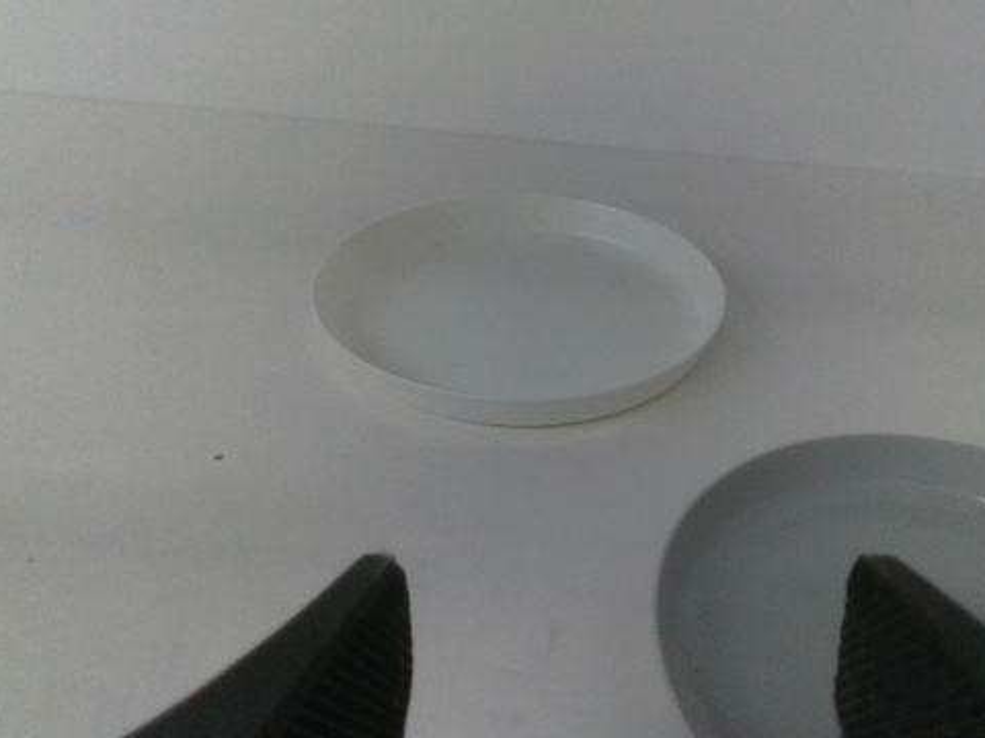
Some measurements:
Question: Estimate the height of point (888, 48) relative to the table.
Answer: approximately 7.5 cm

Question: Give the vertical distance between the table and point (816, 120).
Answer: approximately 2.9 cm

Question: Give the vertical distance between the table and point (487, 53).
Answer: approximately 5.4 cm

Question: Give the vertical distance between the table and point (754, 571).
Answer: approximately 0.0 cm

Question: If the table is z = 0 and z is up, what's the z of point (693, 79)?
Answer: approximately 4.9 cm

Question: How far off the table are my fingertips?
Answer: approximately 12.8 cm

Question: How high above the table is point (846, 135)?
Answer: approximately 2.1 cm

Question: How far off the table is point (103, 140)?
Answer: approximately 0.0 cm

